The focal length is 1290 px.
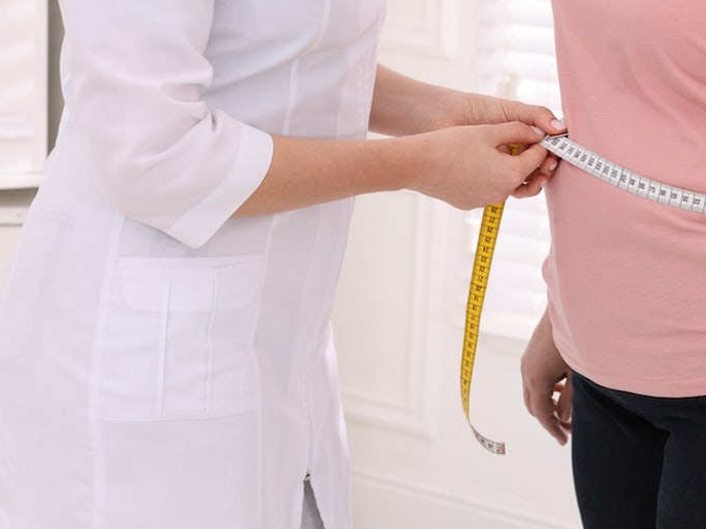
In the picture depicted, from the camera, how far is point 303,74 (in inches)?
50.7

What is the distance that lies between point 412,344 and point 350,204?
1629mm

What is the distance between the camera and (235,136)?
121cm

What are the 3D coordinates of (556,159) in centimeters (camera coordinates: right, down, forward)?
(23, -12, 143)

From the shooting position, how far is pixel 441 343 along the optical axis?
9.84 ft

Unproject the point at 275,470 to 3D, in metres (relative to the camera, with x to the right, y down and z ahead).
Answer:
(-0.08, 0.22, 1.36)

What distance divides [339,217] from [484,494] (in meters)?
1.74

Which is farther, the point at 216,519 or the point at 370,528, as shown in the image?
the point at 370,528

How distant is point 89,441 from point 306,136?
376 millimetres

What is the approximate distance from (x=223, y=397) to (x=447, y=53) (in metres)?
1.69

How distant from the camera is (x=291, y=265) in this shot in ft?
4.42

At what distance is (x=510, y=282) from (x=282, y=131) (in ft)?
5.32

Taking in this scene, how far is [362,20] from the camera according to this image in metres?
1.30

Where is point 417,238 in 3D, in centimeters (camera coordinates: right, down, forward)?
(15, -6, 297)

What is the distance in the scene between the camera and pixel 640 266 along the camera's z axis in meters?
1.28

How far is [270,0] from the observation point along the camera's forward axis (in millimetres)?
1223

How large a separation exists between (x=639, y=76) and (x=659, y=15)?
68 mm

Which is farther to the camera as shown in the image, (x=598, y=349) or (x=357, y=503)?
(x=357, y=503)

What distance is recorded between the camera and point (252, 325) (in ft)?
4.31

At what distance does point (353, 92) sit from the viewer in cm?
137

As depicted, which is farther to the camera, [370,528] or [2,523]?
[370,528]
